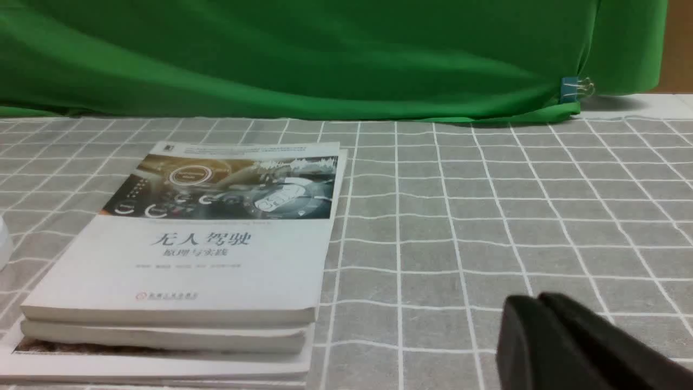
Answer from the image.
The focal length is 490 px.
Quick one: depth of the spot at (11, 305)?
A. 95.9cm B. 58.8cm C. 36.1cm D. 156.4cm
C. 36.1cm
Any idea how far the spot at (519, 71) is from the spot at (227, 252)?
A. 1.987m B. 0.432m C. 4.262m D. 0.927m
B. 0.432m
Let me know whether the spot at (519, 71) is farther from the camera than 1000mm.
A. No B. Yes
A. No
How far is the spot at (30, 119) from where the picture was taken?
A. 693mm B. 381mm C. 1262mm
A. 693mm
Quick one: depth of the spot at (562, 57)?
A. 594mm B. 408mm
A. 594mm
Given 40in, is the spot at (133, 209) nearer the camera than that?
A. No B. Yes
B. Yes
